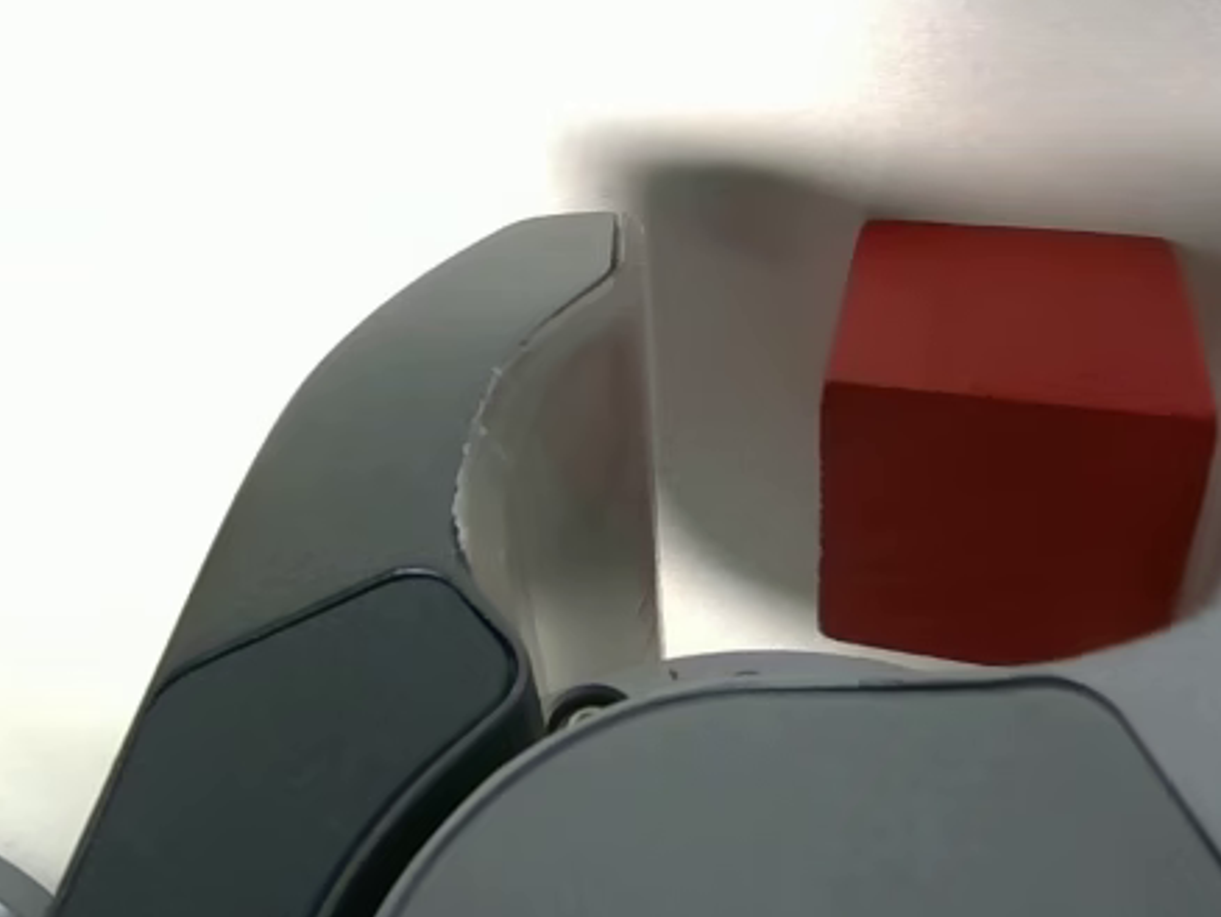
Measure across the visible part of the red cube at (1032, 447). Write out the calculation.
Physical size ≈ 3.9 cm
Endpoints: (822, 435), (1211, 458)
Size in the image = √((1211 − 822)² + (458 − 435)²) = 390 px
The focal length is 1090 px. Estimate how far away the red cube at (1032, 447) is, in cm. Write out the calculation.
Depth = focal length × physical size ÷ size in the image = 1090 × 3.9 ÷ 390 = 10.9 cm
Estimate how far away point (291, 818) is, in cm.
6.1
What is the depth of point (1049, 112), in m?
0.14
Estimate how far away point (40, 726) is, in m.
0.30
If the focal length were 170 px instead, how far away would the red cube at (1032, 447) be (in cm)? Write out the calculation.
Depth = focal length × physical size ÷ size in the image = 170 × 3.9 ÷ 390 = 1.7 cm
